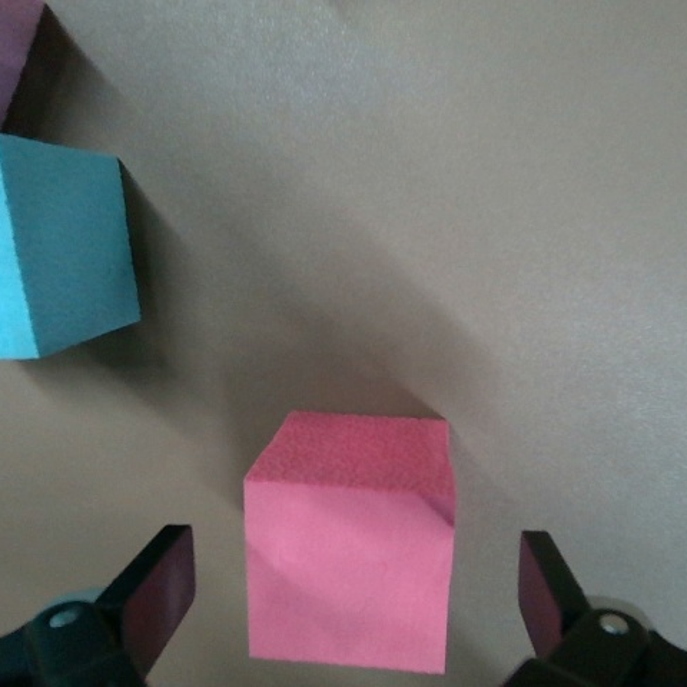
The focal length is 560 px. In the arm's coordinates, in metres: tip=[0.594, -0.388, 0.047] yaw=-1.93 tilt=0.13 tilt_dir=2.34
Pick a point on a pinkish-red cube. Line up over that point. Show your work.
Pinkish-red cube: at (349, 538)
Going straight down, the gripper lands at: (357, 559)
Gap right in the picture ≈ -0.001 m
Gap up in the picture ≈ 0.011 m
Picture right, in the arm's axes = (cos(yaw), sin(yaw)) = (cos(-1.93), sin(-1.93)) = (-0.352, -0.936)
Picture up, in the arm's axes = (-sin(yaw), cos(yaw)) = (0.936, -0.352)
Move = gap right · picture right + gap up · picture up = -0.001 · (-0.352, -0.936) + 0.011 · (0.936, -0.352) = (0.011, -0.003) m
Target = tip + move = (0.594, -0.388) + (0.011, -0.003) = (0.605, -0.391) m
Length of the move = √(0.011² + (-0.003)²) = 0.011 m
Lined up before moving (within 0.02 m)? 0.011 < 0.02, so yes
